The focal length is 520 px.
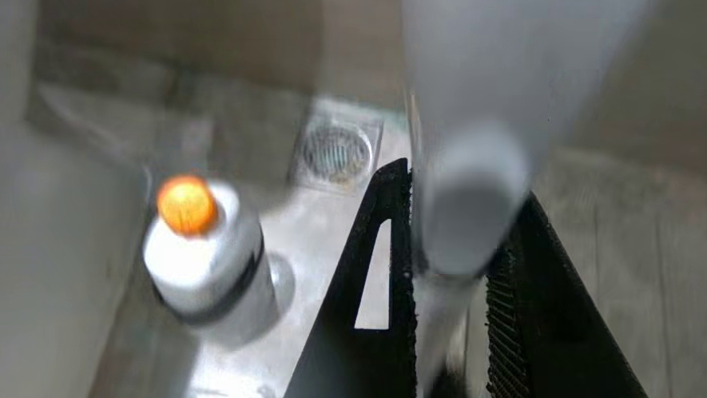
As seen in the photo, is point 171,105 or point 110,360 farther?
point 171,105

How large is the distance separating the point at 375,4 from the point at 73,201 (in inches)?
14.90

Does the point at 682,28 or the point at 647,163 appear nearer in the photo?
the point at 682,28

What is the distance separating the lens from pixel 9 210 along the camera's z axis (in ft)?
1.800

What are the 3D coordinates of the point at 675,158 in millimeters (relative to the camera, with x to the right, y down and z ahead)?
(404, -51, 608)

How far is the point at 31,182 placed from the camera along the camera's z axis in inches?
22.40

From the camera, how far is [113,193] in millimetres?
579

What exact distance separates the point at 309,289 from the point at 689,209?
0.490m

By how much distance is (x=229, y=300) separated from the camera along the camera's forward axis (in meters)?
0.390

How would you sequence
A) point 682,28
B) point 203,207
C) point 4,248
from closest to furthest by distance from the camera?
1. point 203,207
2. point 682,28
3. point 4,248

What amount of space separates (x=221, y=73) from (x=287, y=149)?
129 mm

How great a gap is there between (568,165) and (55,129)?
23.94 inches

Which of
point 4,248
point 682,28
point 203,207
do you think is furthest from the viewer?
point 4,248

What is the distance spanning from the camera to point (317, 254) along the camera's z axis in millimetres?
581

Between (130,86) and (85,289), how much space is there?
0.252 metres

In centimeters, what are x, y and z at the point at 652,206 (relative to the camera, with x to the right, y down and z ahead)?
(37.9, 0.9, 61.8)

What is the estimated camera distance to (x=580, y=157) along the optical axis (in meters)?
0.636

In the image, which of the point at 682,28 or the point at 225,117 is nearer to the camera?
the point at 682,28

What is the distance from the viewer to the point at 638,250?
590 mm

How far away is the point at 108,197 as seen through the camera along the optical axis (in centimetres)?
57.7

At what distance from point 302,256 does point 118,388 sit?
0.710 ft

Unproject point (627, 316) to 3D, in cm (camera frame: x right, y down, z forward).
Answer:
(31.0, 13.3, 55.3)

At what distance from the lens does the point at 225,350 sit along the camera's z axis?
52.7 cm
